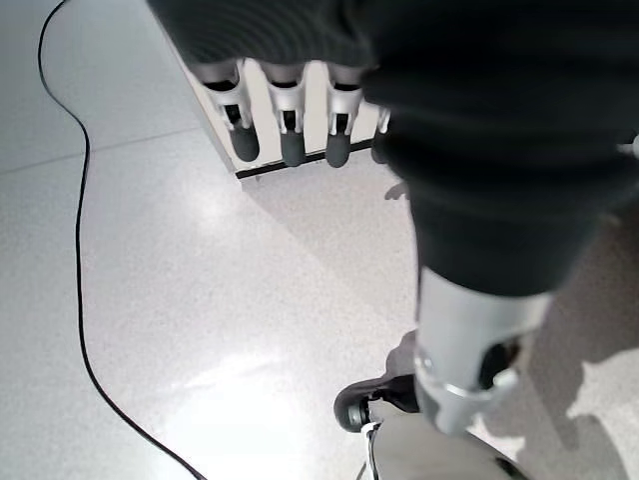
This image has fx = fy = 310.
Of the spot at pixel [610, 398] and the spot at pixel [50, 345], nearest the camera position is the spot at pixel [610, 398].
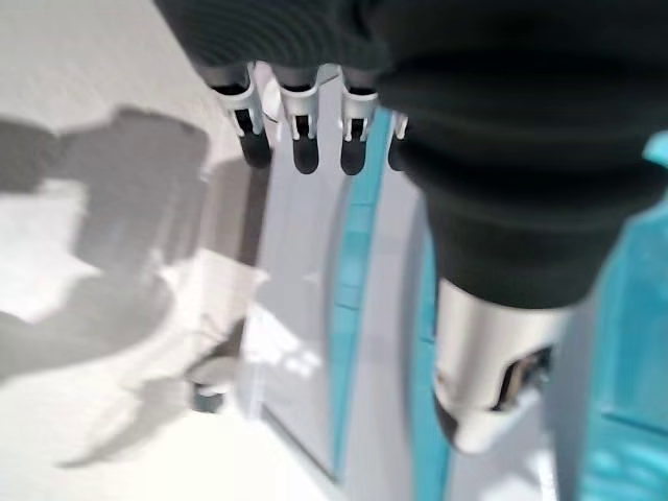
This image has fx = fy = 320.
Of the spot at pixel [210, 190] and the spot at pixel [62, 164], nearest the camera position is the spot at pixel [62, 164].
